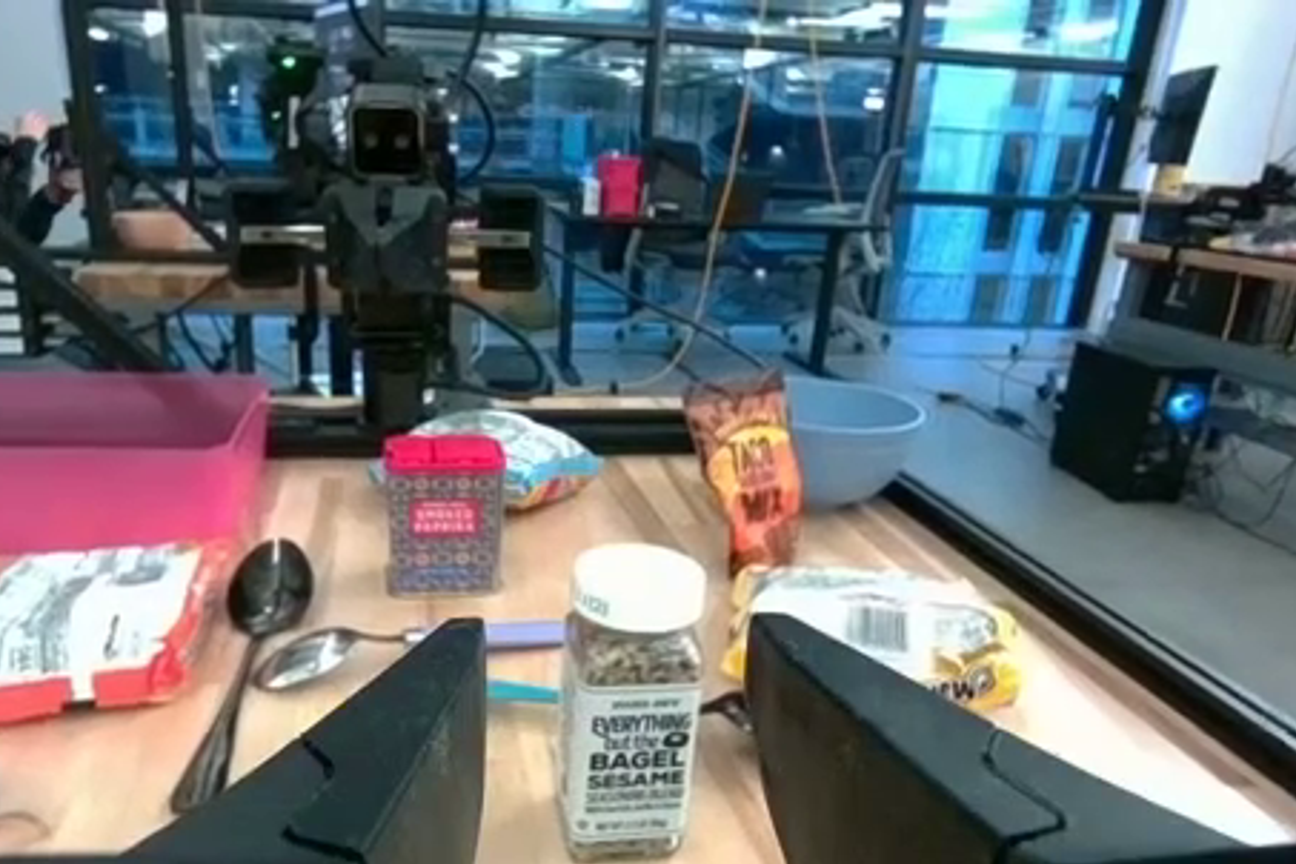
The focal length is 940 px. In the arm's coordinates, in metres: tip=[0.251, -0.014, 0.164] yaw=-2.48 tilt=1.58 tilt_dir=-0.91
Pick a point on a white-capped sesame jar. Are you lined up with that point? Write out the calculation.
White-capped sesame jar: pixel (639, 702)
Going straight down, the gripper lands: below the image
Gap right in the image ≈ 0.022 m
Gap up in the image ≈ 0.174 m
Image right, in the arm's axes = (cos(yaw), sin(yaw)) = (cos(-2.48), sin(-2.48)) = (-0.789, -0.614)
Image up, in the arm's axes = (-sin(yaw), cos(yaw)) = (0.614, -0.789)
Move = gap right × image right + gap up × image up = 0.022 × (-0.789, -0.614) + 0.174 × (0.614, -0.789) = (0.089, -0.151) m
Goal = tip + move = (0.251, -0.014) + (0.089, -0.151) = (0.340, -0.165) m
Length of the move = √(0.089² + (-0.151)²) = 0.175 m
Lined up (within 0.02 m)? 0.175 ≥ 0.02, so no
